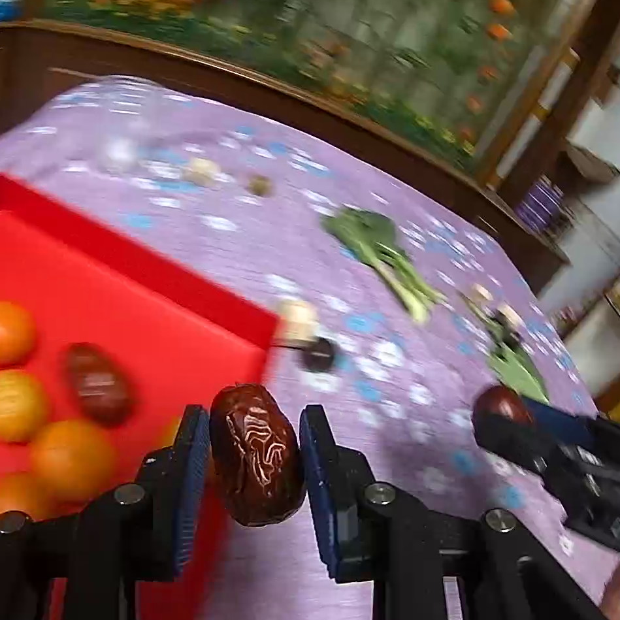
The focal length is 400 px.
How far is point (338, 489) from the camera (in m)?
0.080
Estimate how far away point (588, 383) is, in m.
1.162
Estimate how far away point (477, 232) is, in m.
0.741
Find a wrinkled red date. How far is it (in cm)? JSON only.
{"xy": [257, 463], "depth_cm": 10.2}
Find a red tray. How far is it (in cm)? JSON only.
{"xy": [126, 257], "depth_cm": 25.5}
